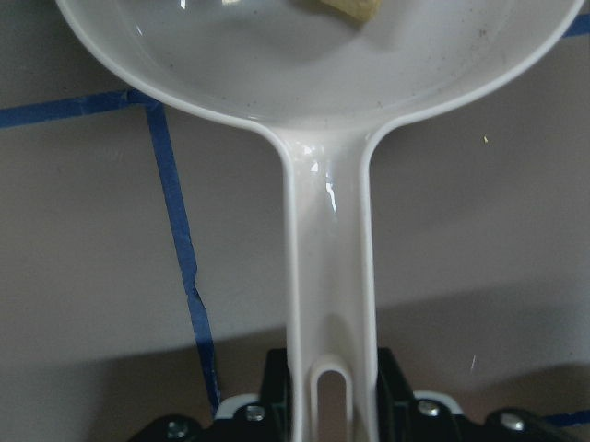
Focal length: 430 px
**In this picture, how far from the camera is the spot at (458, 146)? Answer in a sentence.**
I'd say 23.3 cm.

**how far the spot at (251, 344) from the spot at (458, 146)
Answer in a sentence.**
My estimate is 16.5 cm.

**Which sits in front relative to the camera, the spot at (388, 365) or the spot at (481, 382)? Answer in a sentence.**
That would be the spot at (388, 365).

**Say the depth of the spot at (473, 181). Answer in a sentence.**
Its depth is about 23.6 cm.

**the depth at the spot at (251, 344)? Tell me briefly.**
About 25.8 cm from the camera.

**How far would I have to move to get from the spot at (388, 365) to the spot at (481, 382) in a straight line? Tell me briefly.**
Around 15.7 cm.

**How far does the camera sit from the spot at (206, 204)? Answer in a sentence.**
Its depth is about 24.1 cm.

